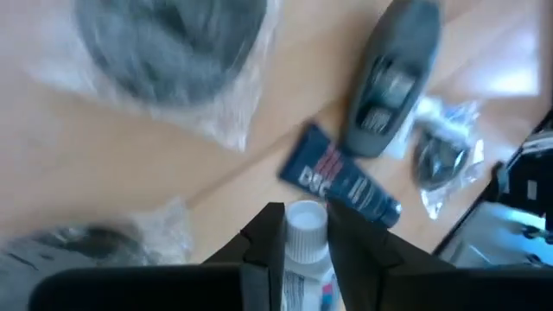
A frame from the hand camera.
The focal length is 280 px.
Q: Excluding the object nearer the left edge of the view, which one remains, the white cap at <304, 233> or the dark grey bottle at <393, 73>?
A: the dark grey bottle
Q: If a vertical crop line were drawn between the white cap at <304, 233> and the dark grey bottle at <393, 73>, which side, left or right, should you keep to retain the dark grey bottle at <393, 73>?
A: right
Q: If you slide a card upward over the picture from the bottom, which of the dark blue tube or the white cap at <304, 233> disappears sooner?
A: the white cap
